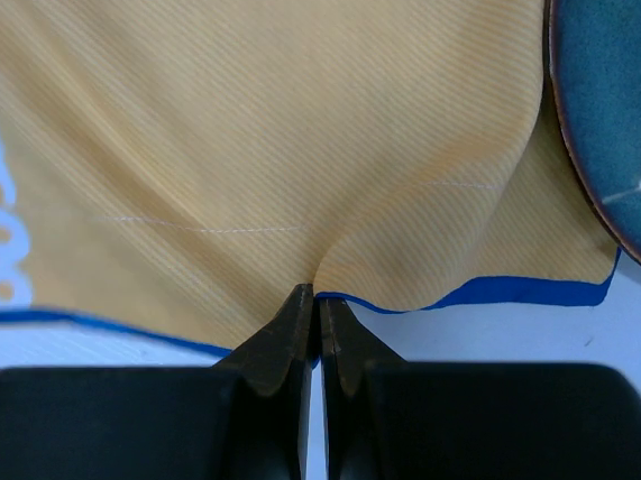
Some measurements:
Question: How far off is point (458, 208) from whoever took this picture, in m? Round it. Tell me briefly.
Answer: Seen from the camera, point (458, 208) lies at a depth of 0.16 m.

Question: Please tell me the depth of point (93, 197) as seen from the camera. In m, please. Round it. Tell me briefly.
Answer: In this image, the depth of point (93, 197) is roughly 0.18 m.

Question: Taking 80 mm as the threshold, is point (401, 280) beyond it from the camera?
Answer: yes

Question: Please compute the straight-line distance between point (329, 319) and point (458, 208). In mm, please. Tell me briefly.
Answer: Going straight from point (329, 319) to point (458, 208) covers 74 mm.

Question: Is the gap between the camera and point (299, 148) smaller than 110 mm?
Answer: no

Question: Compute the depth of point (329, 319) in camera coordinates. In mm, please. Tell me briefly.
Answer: Measured from the camera, point (329, 319) is 109 mm away.

